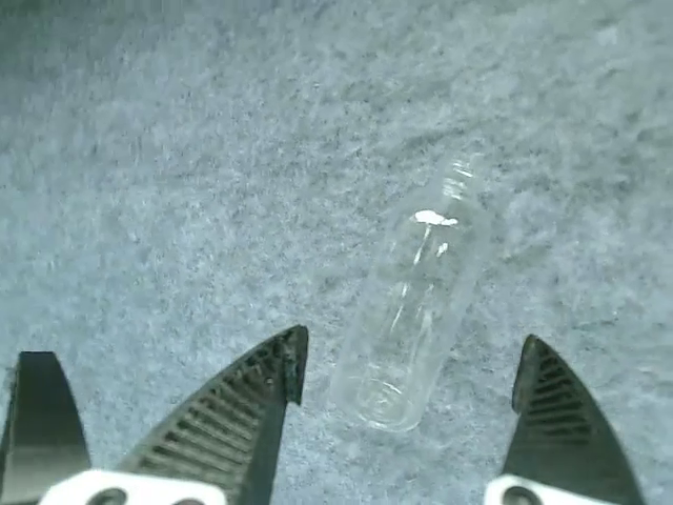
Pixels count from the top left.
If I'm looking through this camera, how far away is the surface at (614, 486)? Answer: ~7.8 cm.
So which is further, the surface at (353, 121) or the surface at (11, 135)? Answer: The surface at (11, 135).
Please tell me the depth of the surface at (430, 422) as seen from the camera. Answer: ~21.4 cm.
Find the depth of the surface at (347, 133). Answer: ~23.2 cm.
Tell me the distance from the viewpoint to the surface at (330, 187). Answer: ~23.7 cm.
